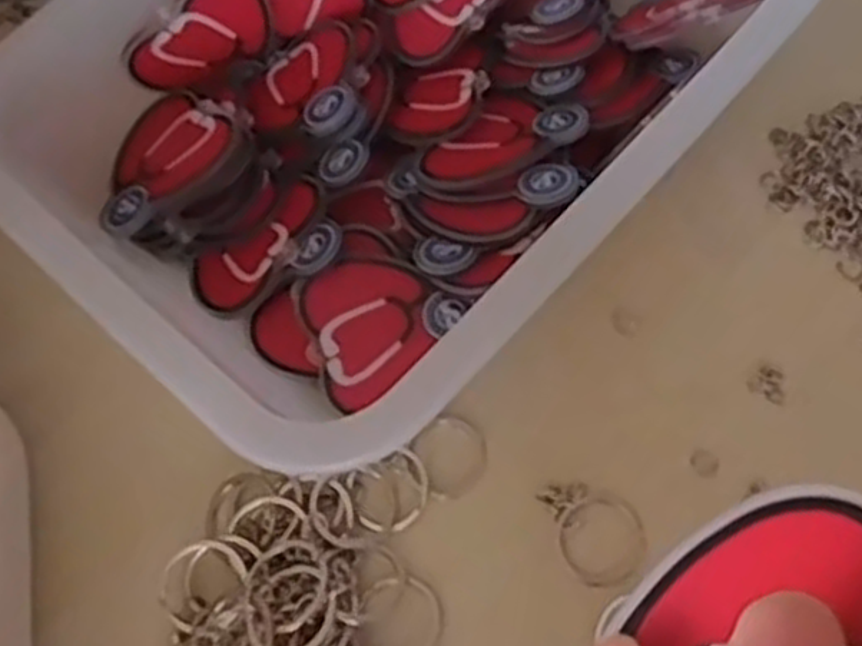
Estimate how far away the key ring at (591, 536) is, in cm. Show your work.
Opposite edges: (536, 492), (644, 565)
True size: about 3.7 cm
Apparent size = sqrt((644 - 536)^2 + (565 - 492)^2) = 130 px
Focal length: about 990 px
Depth = focal length * true size / apparent size = 990 * 3.7 / 130 = 28.2 cm
